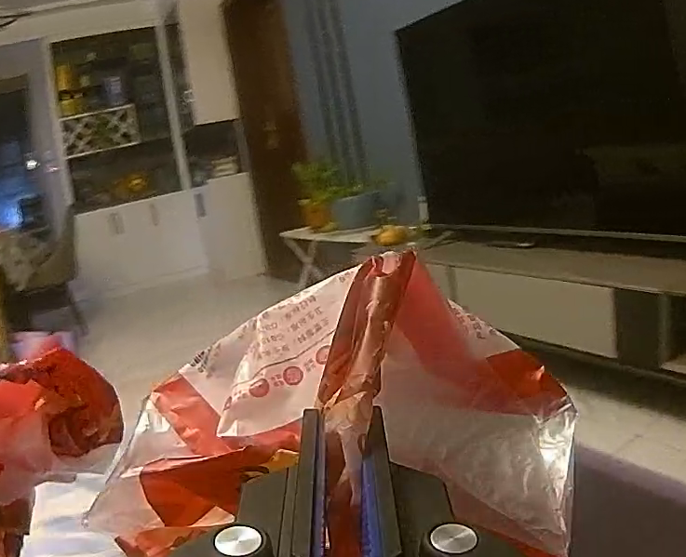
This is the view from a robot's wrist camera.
What's the depth to the point located at (667, 528) (centimeters)? Format: JSON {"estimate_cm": 22}
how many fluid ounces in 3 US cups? 3 US cups is 24 US fluid ounces.
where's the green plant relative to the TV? The plant is on a small table to the left of the TV.
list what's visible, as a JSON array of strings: ["gripper jaws", "red and clear plastic bag", "crumpled red plastic", "TV", "TV console", "potted plant", "side table", "glass-fronted cabinet", "chair", "tiled floor"]
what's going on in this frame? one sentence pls A gripper is holding a crinkled red and clear plastic bag up in a living room, with a big TV and a glass-fronted cabinet in the background.
